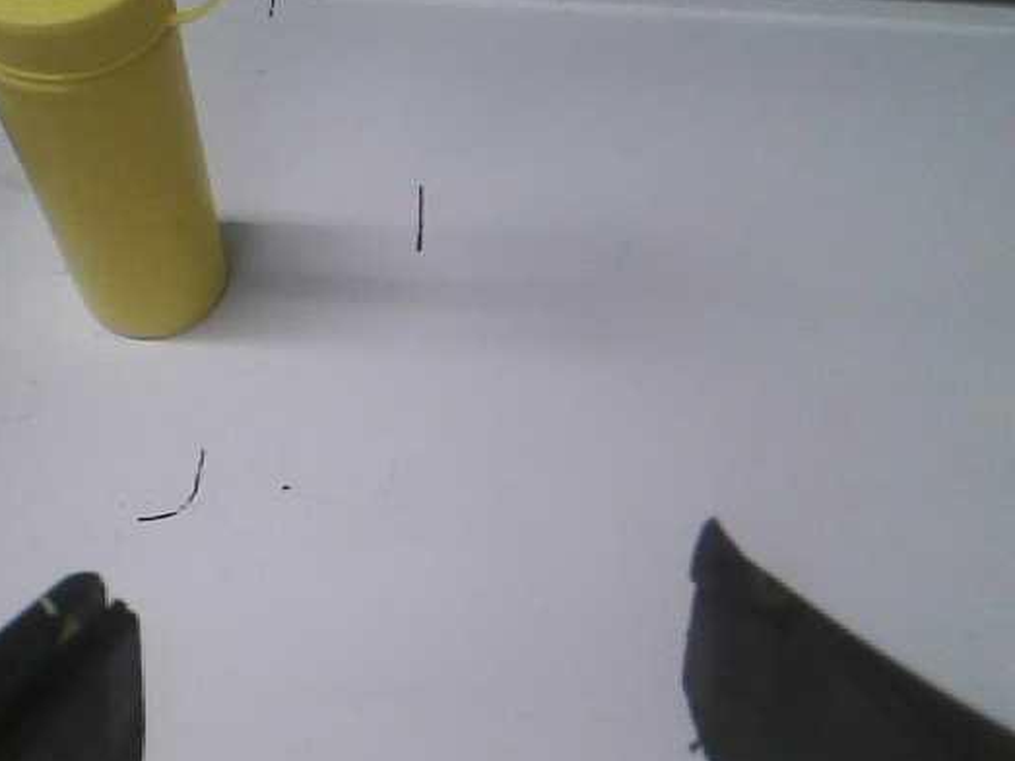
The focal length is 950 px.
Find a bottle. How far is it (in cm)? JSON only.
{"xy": [68, 22], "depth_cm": 26.4}
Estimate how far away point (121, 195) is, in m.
0.32
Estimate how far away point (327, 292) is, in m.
0.42
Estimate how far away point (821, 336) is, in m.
0.42
